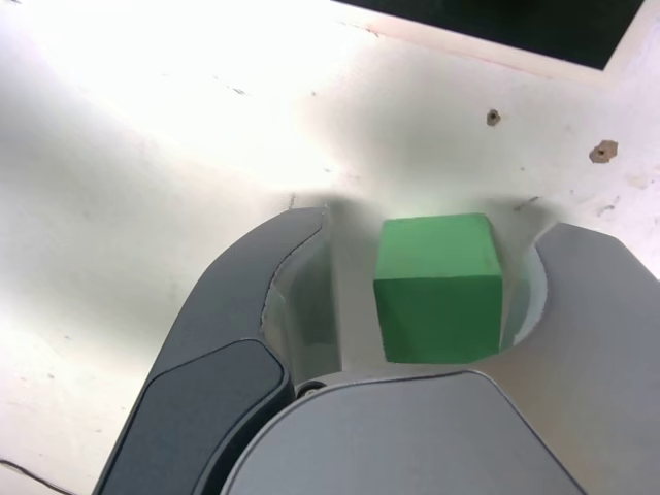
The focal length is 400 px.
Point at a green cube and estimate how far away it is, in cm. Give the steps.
Location: (438, 284)
Opposite edges: (374, 288), (502, 288)
Size in the image = 502 - 374 = 128 px
Actual size ~ 4.0 cm
Depth = focal length * actual size / size in the image = 400 * 4.0 / 128 = 12.5 cm
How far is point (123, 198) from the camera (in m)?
0.181
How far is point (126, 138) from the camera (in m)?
0.164
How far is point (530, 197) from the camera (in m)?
0.147
